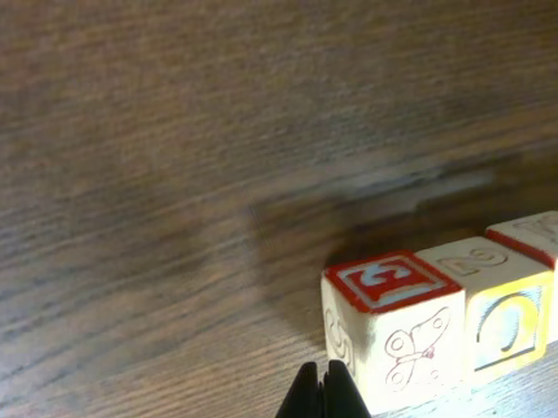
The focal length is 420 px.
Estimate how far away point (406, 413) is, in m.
0.159
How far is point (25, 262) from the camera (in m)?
0.097
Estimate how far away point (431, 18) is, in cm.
11.5
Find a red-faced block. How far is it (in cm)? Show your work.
Pixel: (393, 303)
Endpoints: (380, 256), (415, 403)
Size in the image = √((415 - 380)² + (403 - 256)²) = 151 px
Real size ≈ 4.1 cm
Depth = focal length · real size / size in the image = 420 · 4.1 / 151 = 11.4 cm
